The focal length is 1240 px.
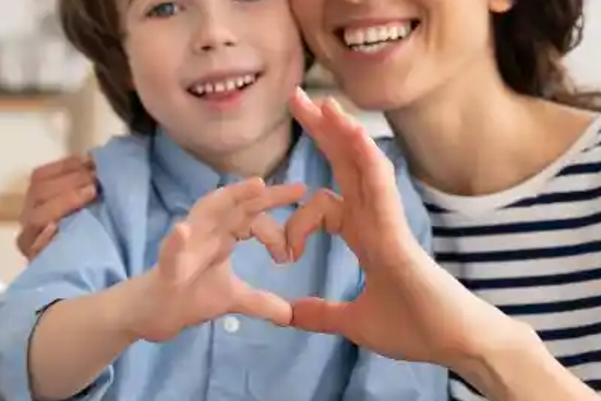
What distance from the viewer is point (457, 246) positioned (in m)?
1.25

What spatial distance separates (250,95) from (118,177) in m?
0.16

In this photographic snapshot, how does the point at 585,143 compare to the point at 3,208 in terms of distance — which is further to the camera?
the point at 3,208

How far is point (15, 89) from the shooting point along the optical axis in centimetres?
394

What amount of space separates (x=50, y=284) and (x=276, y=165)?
267 mm

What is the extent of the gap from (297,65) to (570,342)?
381mm

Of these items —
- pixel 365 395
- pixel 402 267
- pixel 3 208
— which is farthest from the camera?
pixel 3 208

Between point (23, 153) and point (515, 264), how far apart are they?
2.77m

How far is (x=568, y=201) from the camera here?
1.19 m

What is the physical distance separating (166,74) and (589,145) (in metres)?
0.42

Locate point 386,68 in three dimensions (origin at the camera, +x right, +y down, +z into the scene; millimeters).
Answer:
(82, -127, 1187)

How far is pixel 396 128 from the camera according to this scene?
1.31 metres

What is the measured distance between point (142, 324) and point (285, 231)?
15cm

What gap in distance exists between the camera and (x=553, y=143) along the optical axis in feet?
4.07

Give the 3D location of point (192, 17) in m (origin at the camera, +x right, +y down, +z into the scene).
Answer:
(-0.10, -0.18, 1.20)

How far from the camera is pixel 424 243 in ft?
3.97

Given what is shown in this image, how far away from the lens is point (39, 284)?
1.14 meters

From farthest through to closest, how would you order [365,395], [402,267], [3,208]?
[3,208], [365,395], [402,267]

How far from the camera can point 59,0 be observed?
136cm

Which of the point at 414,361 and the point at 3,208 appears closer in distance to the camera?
the point at 414,361

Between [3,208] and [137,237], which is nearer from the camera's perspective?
[137,237]

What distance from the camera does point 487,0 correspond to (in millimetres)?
1258

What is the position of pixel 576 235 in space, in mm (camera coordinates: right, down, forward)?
(265, 34, 1186)
